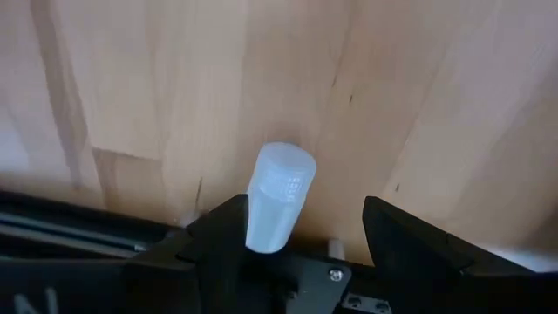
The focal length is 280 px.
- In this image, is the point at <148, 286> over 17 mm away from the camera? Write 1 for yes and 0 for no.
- 1
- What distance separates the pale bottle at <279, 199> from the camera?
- 154 mm.
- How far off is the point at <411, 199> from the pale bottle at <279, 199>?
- 89 mm.
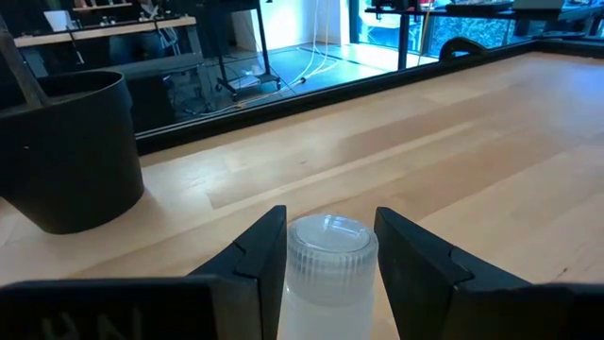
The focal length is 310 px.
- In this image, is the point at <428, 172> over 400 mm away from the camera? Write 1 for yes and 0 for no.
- 0
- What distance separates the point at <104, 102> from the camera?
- 210 mm.
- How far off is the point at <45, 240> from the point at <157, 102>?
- 2668 mm.
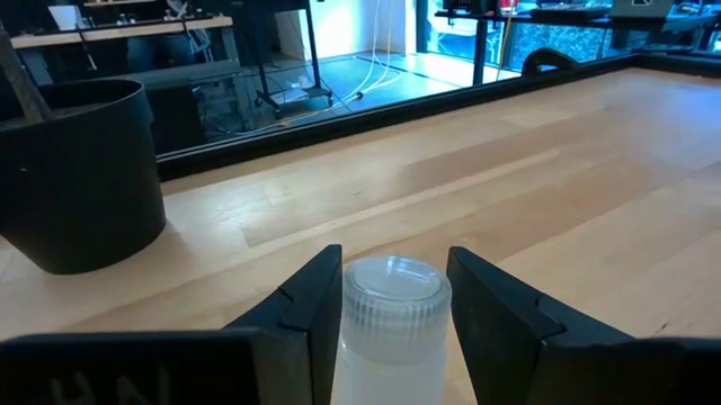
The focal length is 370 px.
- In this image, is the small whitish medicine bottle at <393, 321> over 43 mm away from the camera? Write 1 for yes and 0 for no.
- 1
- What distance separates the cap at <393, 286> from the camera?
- 102 mm.
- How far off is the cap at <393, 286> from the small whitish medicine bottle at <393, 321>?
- 10 mm.
